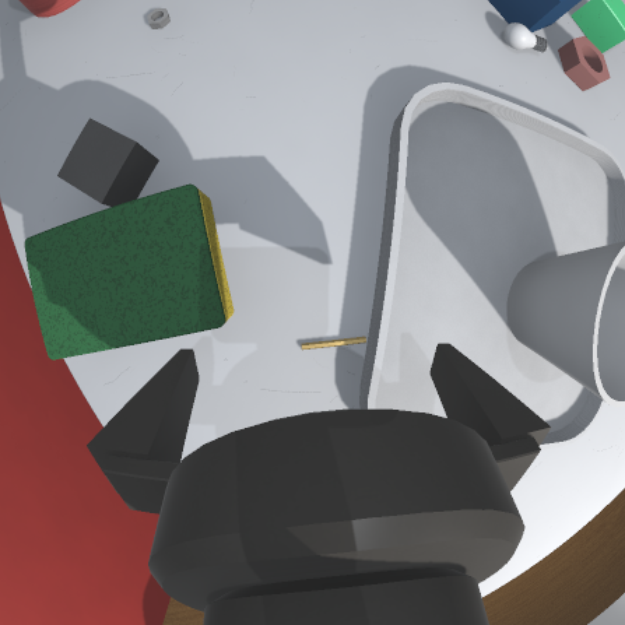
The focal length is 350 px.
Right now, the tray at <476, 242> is 11.9 cm from the gripper tips.
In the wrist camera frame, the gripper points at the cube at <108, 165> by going up.
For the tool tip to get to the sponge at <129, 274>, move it 8.2 cm left, 2.5 cm up and 2.9 cm forward.
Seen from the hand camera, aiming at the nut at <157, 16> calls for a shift up.
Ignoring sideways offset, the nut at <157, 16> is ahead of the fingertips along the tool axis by 12.1 cm.
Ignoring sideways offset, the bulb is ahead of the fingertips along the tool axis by 10.9 cm.
